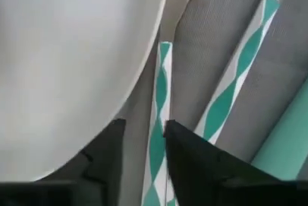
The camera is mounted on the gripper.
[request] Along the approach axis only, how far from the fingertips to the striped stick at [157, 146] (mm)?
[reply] 16 mm
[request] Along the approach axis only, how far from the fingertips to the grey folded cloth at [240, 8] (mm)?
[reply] 15 mm
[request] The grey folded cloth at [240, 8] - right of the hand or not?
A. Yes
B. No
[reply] A. Yes
